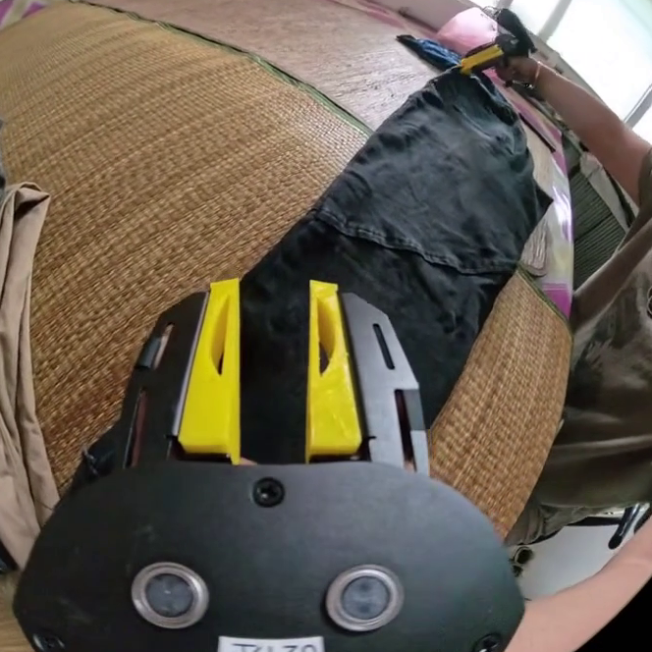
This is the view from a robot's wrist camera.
real distance the spot at (427, 332) to the spot at (392, 263) (metres):
0.096
the spot at (427, 332) distance from viewpoint (metres):
0.335
nearest pick (the spot at (107, 244), the spot at (392, 263)):
spot at (107, 244)
depth at the spot at (135, 131) (metres):
0.287
the spot at (514, 283) distance from viewpoint (metres):
0.447
straight-line distance the spot at (514, 283) to the spot at (97, 216) (metres):
0.660
